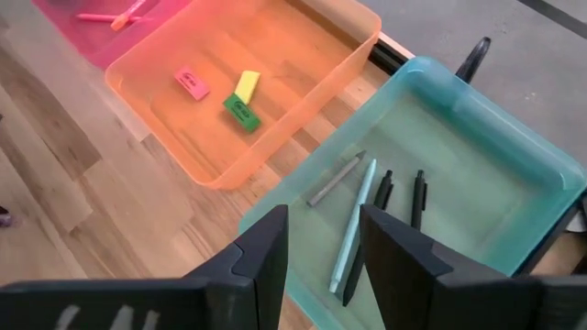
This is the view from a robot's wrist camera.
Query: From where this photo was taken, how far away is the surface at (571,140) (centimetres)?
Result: 120.4
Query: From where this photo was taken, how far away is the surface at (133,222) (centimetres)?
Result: 33.4
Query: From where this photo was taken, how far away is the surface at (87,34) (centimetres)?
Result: 41.8
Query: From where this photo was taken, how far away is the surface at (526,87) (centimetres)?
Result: 128.6
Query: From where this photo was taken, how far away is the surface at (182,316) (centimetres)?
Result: 3.6
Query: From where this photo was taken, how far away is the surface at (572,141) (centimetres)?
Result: 120.2
